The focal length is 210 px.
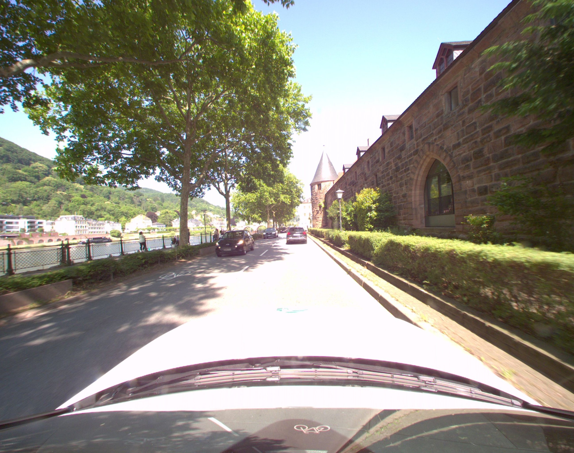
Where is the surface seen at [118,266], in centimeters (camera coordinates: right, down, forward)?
(-582, 139, 726)

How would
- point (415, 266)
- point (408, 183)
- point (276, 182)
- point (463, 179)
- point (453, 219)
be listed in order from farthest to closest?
point (276, 182)
point (408, 183)
point (453, 219)
point (463, 179)
point (415, 266)

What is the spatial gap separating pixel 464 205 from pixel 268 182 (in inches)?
1025

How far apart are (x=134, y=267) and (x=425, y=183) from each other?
54.6ft

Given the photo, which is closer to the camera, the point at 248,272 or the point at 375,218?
the point at 248,272

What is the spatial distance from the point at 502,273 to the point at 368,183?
72.4ft

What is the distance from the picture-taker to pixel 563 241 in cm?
546

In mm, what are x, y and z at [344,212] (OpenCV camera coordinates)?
(6140, -1486, 24475)

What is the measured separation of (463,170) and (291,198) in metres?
43.6

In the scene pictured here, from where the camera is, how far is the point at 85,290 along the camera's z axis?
599 centimetres

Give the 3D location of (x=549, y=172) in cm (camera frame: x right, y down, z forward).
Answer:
(831, -169, 692)

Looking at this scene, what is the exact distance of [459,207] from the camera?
10.7 meters

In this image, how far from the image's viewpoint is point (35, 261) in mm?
9898

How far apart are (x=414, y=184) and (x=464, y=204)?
4578 mm

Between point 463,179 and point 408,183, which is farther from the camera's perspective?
point 408,183

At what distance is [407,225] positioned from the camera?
1575 centimetres

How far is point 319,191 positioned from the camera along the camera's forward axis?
51.1m

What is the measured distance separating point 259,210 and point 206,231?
1046 inches

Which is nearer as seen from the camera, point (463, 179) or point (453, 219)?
point (463, 179)

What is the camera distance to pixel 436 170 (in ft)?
48.0

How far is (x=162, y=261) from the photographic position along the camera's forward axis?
10.1m

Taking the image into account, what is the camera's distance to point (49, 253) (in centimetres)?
1047

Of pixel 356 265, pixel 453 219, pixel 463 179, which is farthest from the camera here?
pixel 453 219
